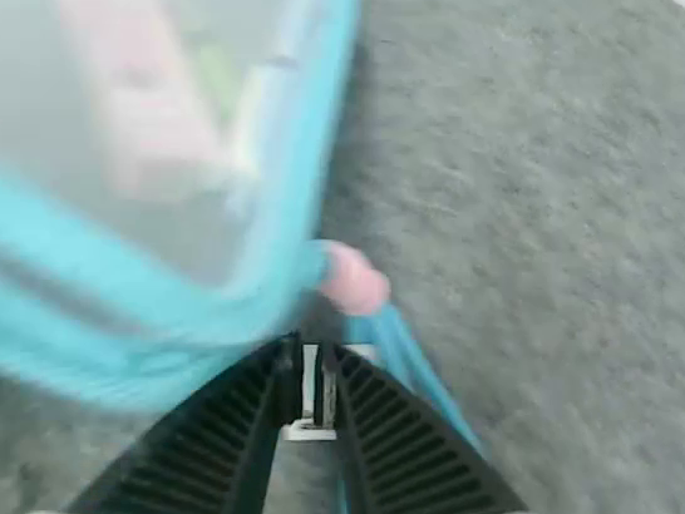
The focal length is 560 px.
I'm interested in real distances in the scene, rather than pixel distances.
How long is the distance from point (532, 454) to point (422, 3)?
0.201 metres

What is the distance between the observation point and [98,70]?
188mm

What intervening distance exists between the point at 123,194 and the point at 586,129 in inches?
7.79

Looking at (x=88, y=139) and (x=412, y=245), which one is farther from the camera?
(x=412, y=245)

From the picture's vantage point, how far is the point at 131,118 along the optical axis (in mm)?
182

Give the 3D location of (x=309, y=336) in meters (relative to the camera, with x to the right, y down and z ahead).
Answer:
(-0.010, 0.024, 0.173)

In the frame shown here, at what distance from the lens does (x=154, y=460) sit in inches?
3.47

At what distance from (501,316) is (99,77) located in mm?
160

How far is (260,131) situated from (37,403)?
108mm

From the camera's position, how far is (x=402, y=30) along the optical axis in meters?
0.254

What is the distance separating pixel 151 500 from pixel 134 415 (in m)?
0.091

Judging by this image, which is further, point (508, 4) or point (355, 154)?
point (508, 4)

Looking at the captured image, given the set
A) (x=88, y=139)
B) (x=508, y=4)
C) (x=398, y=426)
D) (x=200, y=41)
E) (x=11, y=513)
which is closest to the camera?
(x=398, y=426)

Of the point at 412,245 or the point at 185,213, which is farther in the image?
the point at 412,245

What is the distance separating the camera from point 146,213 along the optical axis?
0.169 meters

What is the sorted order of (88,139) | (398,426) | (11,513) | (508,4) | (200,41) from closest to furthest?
(398,426) → (11,513) → (88,139) → (200,41) → (508,4)

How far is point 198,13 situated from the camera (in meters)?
0.215

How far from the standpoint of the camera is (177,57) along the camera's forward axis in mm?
201

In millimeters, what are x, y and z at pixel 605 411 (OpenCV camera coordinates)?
(94, 55, 200)

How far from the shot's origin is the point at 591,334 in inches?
8.35

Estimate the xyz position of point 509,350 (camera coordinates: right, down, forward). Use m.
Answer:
(0.060, 0.033, 0.201)

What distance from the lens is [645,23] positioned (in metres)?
0.291

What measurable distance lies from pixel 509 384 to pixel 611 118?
0.465 ft
